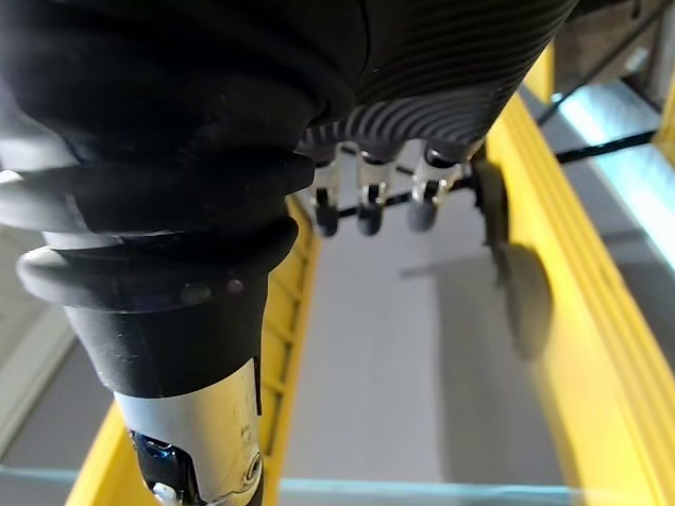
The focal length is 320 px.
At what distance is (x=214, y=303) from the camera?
0.203ft

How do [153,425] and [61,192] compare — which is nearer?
[61,192]

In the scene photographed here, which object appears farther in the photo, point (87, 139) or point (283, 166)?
point (283, 166)

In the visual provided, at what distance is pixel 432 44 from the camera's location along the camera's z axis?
67mm

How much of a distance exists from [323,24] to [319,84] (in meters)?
0.011

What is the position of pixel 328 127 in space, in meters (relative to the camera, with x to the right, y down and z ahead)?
(-0.003, -0.039, 0.101)

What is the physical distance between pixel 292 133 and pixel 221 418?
6.8cm

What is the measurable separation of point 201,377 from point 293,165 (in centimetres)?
5.0

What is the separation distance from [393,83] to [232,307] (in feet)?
0.205

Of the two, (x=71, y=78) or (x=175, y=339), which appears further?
(x=175, y=339)

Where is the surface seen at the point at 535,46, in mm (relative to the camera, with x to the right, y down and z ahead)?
(44, -46, 73)

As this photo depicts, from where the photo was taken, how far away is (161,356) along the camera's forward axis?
0.063m

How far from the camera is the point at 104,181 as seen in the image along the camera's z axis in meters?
0.045

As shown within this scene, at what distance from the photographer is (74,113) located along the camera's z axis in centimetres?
4.0

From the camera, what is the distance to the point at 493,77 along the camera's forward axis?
0.257 ft

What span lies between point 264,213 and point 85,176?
0.028m

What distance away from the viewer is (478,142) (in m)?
0.113

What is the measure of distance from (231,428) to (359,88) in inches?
3.53

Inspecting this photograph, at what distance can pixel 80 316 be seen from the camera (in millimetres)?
56

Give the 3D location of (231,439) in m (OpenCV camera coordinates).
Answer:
(-0.028, 0.049, 0.081)

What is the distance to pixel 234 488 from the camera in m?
0.088
